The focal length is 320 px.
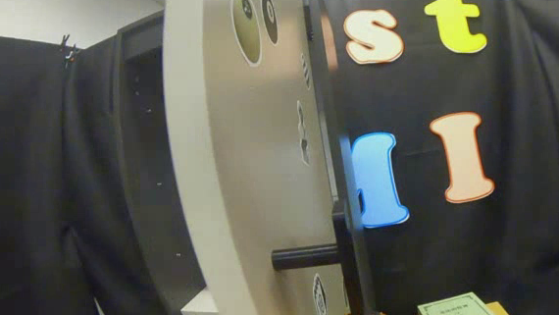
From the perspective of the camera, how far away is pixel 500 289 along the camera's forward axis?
2.647 feet

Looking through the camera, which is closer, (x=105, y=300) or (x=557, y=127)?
(x=557, y=127)

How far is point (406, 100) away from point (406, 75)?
9.9cm

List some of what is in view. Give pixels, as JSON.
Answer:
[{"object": "dark handle", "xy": [308, 256]}]

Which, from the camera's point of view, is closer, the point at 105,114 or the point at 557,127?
the point at 557,127

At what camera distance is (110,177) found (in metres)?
1.02

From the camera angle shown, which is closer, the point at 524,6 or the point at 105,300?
the point at 524,6

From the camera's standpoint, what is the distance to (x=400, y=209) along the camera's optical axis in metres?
0.87

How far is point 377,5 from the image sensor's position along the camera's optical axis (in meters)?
0.94

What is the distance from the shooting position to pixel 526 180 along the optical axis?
0.77m

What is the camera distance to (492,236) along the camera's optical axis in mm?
829

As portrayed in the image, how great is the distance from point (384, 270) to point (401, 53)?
80.0 cm

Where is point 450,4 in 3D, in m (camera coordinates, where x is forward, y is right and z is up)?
(0.917, 0.577, 0.674)

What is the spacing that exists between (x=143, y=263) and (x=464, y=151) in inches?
45.67

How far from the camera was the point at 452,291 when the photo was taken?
84.2cm

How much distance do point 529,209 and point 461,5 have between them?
88.3 centimetres

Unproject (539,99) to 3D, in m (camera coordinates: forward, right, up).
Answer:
(0.741, 0.810, 0.246)

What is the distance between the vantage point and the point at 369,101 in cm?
92.4
